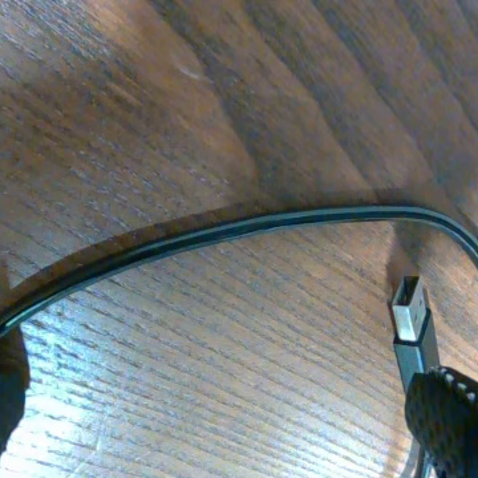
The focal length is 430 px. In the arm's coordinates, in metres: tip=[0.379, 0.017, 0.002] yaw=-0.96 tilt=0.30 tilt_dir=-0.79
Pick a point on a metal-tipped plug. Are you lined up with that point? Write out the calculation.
Metal-tipped plug: pixel (409, 308)
Going straight down, the gripper lands at: (196, 354)
Gap right in the picture ~ 0.053 m
Gap up in the picture ~ 0.011 m
Picture right, in the arm's axes = (cos(yaw), sin(yaw)) = (cos(-0.96), sin(-0.96)) = (0.574, -0.819)
Picture up, in the arm's axes = (-sin(yaw), cos(yaw)) = (0.819, 0.574)
Move = gap right * picture right + gap up * picture up = 0.053 * (0.574, -0.819) + 0.011 * (0.819, 0.574) = (0.039, -0.037) m
Goal = tip + move = (0.379, 0.017) + (0.039, -0.037) = (0.418, -0.020) m
Distance to move = sqrt(0.039**2 + (-0.037)**2) = 0.054 m
Lined up (within 0.02 m)? 0.054 >= 0.02, so no
